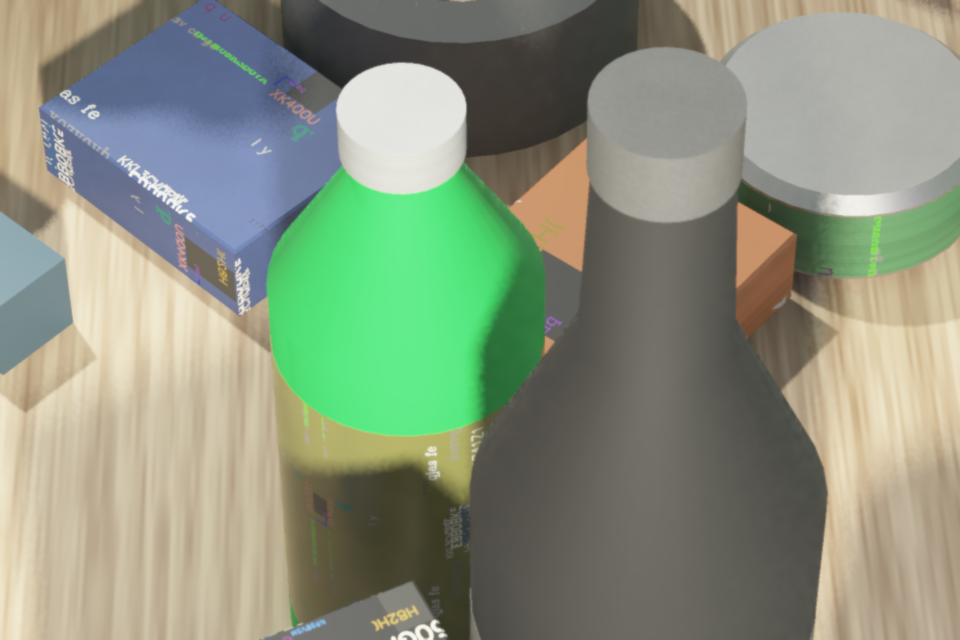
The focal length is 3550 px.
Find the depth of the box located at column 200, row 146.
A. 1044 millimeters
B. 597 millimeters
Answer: A
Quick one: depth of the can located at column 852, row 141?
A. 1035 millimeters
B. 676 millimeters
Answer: A
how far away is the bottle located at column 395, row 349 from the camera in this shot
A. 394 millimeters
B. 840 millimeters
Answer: B
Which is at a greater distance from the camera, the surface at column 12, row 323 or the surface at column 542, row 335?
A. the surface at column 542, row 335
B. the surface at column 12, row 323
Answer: B
